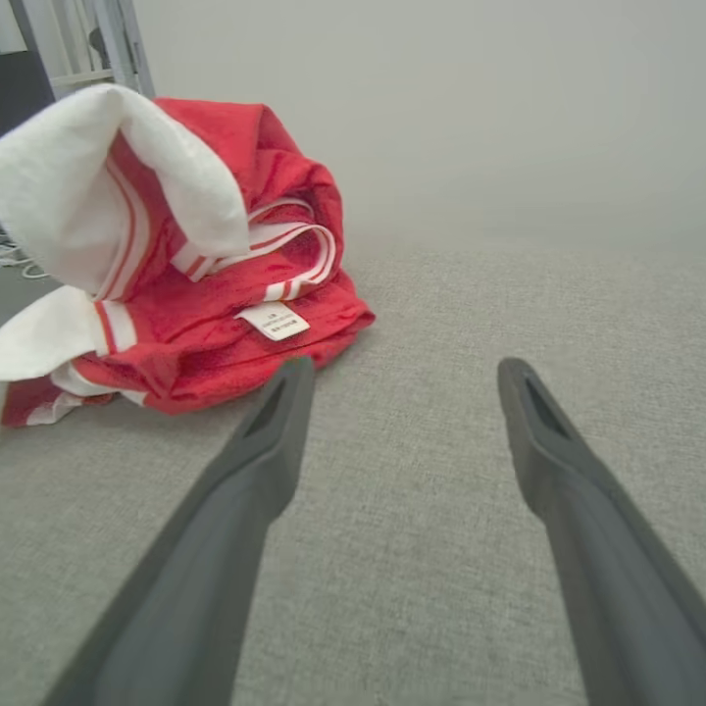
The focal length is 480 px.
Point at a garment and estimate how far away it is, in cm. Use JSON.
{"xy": [170, 251], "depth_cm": 24.0}
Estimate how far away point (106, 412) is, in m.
0.259
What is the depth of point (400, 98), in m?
0.689
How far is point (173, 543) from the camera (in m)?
0.064
